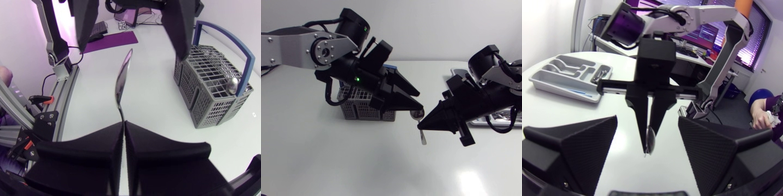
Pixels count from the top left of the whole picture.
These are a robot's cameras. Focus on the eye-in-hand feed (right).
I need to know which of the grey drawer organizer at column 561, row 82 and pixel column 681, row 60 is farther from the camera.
pixel column 681, row 60

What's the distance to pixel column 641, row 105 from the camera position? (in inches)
I'd say 6.2in.

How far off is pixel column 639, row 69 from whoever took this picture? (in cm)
It's roughly 14.9cm from the lens.

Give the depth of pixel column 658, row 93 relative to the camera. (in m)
Pixel column 658, row 93 sits about 0.169m away.

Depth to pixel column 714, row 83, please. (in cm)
Its depth is about 37.2cm.

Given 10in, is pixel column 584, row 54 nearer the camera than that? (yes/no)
No

